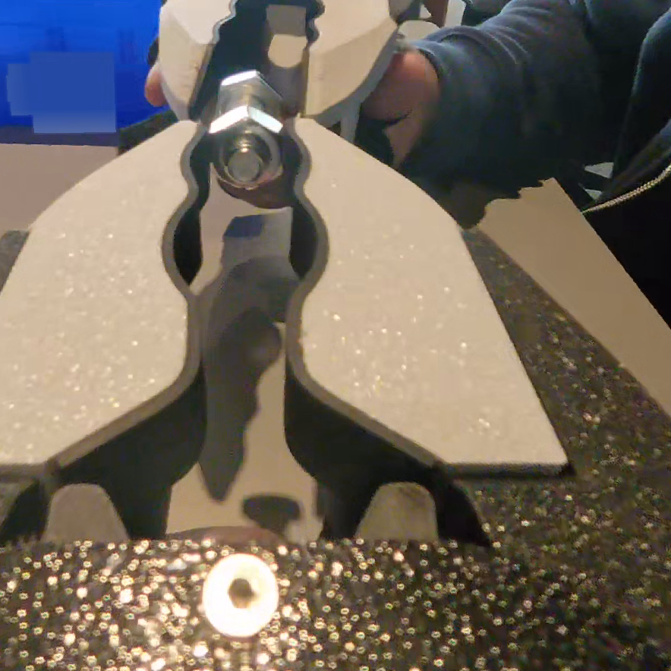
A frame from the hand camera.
In this image, the depth of pixel x=657, y=321 is roughly 31 cm.
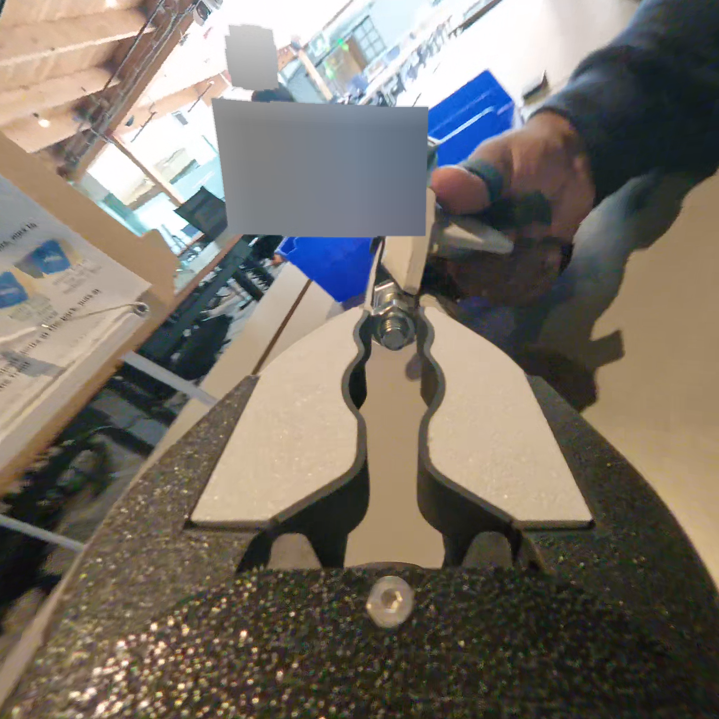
In this image, the depth of the nut seen at x=395, y=330 is roughly 13 cm.
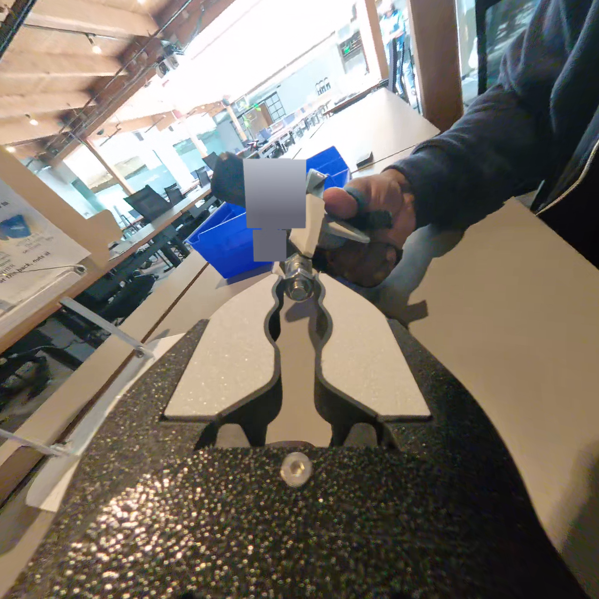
In this image, the depth of the bolt seen at x=300, y=292 is roughly 13 cm.
